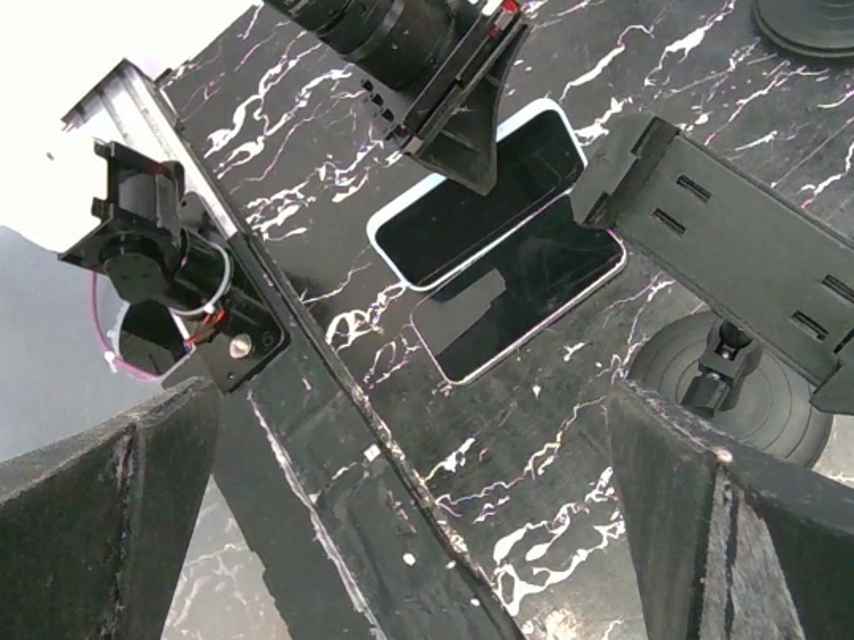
The forward offset of the phone at (554, 261) from the gripper's fingertips along the gripper's axis is 0.242 meters.
Taken left-right from the claw, the phone at (554, 261) is located 0.085 meters right.
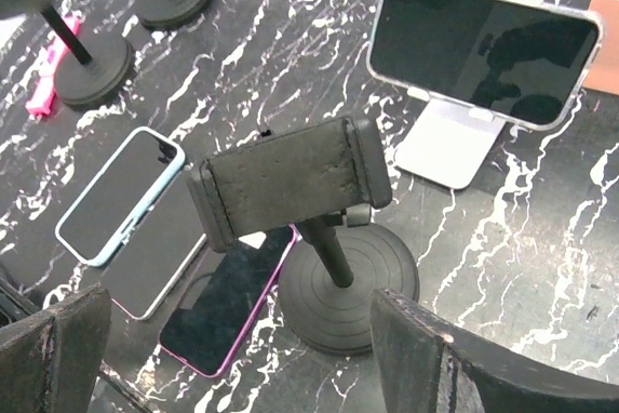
The forward offset of the phone at (145, 163) from the gripper's fingertips along the gripper's axis is 0.297 meters.
Taken left-right from the claw, the phone at (145, 163) is located 0.111 meters left.
